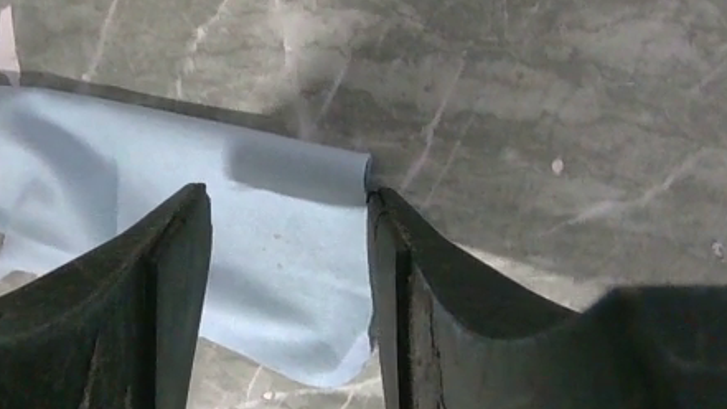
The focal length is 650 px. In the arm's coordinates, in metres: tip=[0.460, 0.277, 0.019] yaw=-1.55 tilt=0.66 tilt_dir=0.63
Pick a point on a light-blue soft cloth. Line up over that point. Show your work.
Light-blue soft cloth: pixel (61, 170)
Where the gripper would land: (311, 182)
Error right in the picture ≈ -0.075 m
Error up in the picture ≈ -0.008 m
Picture right, in the arm's axes = (cos(yaw), sin(yaw)) = (cos(-1.55), sin(-1.55)) = (0.021, -1.000)
Picture up, in the arm's axes = (-sin(yaw), cos(yaw)) = (1.000, 0.021)
Move = error right × picture right + error up × picture up = -0.075 × (0.021, -1.000) + (-0.008) × (1.000, 0.021) = (-0.010, 0.075) m
New position = tip + move = (0.460, 0.277) + (-0.010, 0.075) = (0.450, 0.352) m
Distance to move = √((-0.010)² + 0.075²) = 0.076 m
Lined up before the move (within 0.02 m)? 0.076 ≥ 0.02, so no
